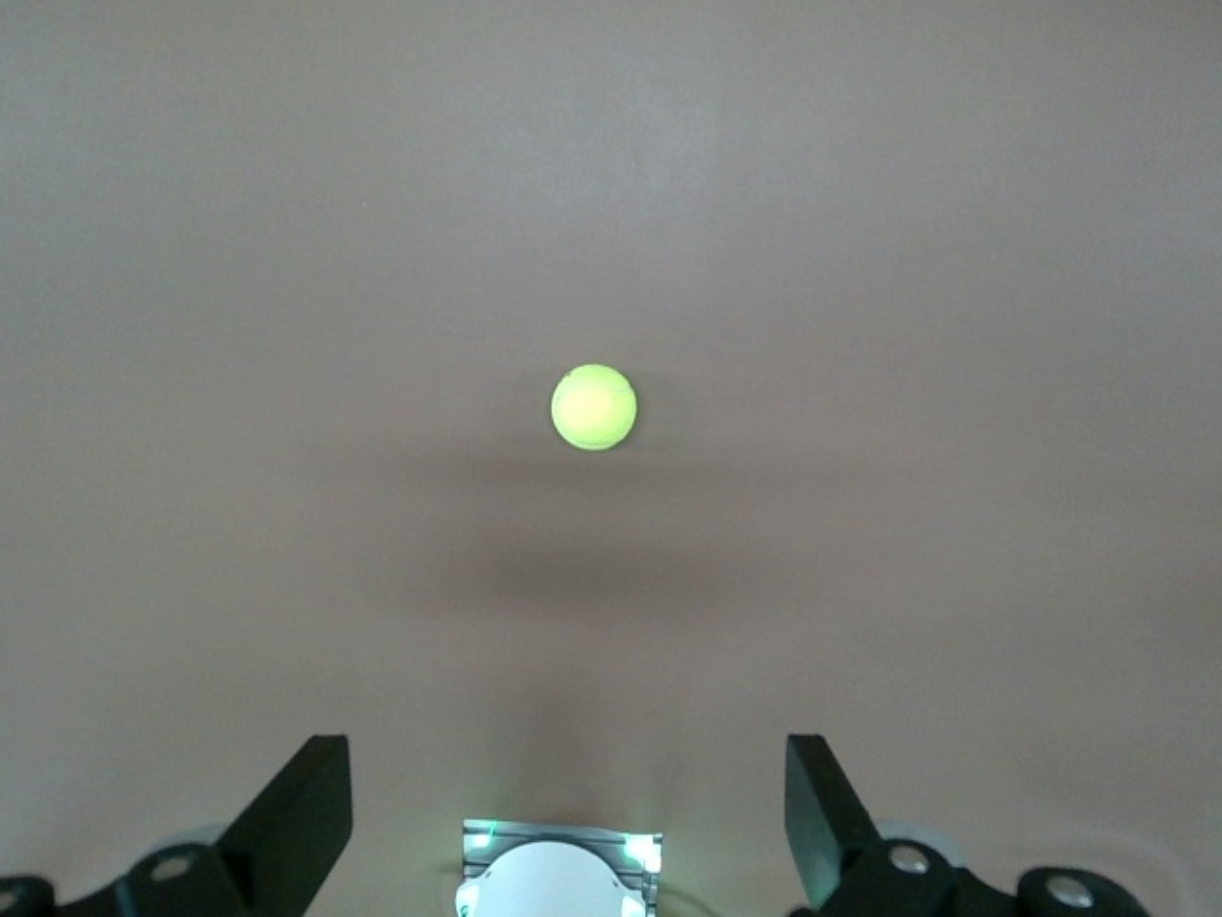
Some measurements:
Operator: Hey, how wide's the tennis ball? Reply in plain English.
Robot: It's about 6.4 cm across.
